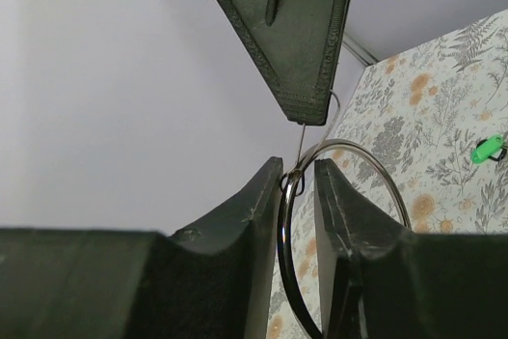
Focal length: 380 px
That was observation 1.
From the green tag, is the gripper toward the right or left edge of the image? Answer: Left.
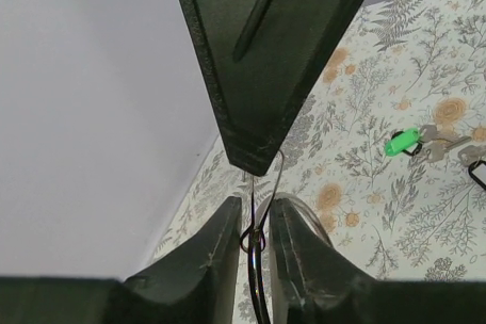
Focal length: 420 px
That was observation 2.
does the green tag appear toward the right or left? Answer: Right.
